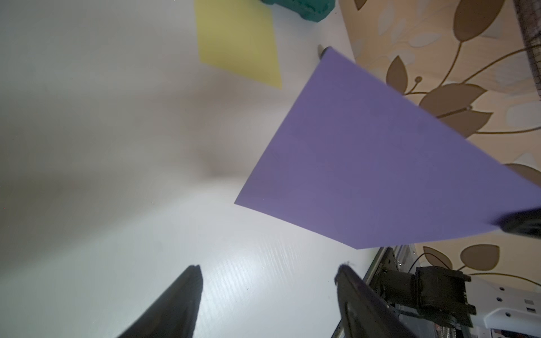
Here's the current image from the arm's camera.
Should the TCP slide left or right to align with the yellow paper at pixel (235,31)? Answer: Left.
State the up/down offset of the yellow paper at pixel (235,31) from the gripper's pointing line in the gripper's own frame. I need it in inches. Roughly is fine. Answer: Up: 5 in.
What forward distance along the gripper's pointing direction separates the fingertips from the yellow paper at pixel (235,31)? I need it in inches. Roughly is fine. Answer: 11 in.
